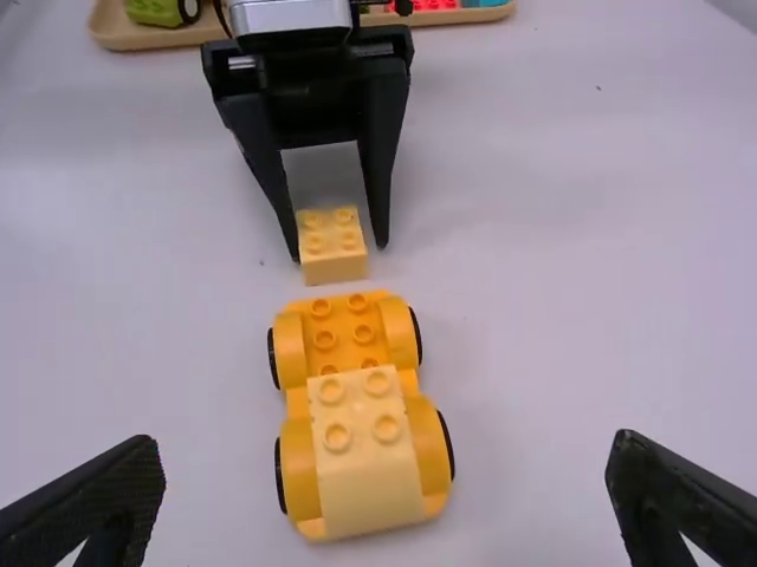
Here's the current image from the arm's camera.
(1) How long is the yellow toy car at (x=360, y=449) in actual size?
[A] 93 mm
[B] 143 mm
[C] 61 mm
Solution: A
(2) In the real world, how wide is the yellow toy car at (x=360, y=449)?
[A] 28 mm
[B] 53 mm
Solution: B
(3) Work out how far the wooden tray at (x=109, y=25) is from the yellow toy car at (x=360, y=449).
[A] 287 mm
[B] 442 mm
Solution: B
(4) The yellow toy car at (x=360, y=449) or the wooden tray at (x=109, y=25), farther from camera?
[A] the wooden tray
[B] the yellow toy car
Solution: A
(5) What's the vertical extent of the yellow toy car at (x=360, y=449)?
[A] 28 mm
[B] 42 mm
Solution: B
